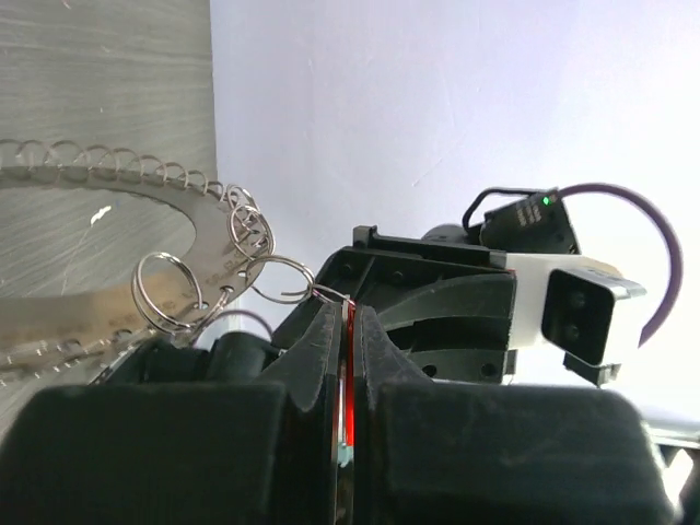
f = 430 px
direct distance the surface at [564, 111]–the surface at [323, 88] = 361 millimeters
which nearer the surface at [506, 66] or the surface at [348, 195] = The surface at [506, 66]
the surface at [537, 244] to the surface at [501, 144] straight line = 431 millimeters
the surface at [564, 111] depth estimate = 627 millimeters
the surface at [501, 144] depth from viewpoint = 658 millimeters
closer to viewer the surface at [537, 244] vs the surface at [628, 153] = The surface at [537, 244]
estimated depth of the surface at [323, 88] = 651 millimeters
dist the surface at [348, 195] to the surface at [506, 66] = 303 millimeters
